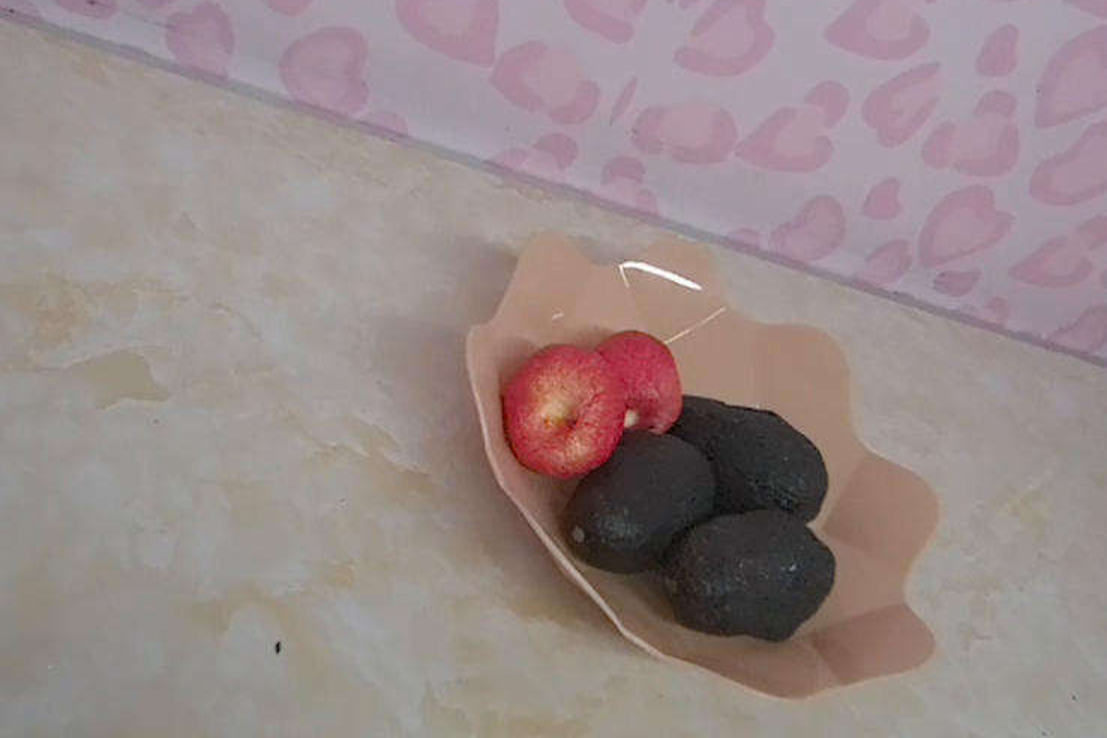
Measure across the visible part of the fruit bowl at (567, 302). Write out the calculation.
Real size ≈ 24.4 cm
Edges: (540, 237), (859, 681)
Size in the image = √((859 - 540)² + (681 - 237)²) = 547 px
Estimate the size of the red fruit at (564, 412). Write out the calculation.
Real size ≈ 5.4 cm
Edges: (503, 412), (624, 412)
Size in the image = 624 - 503 = 121 px
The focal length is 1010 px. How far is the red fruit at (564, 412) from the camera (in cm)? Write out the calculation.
Depth = focal length · real size / size in the image = 1010 · 5.4 / 121 = 45.1 cm
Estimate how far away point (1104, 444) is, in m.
0.77
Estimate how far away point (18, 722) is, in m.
0.33
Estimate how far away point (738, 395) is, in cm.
56.5
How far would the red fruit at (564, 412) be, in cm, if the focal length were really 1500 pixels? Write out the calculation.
Depth = focal length · real size / size in the image = 1500 · 5.4 / 121 = 66.9 cm
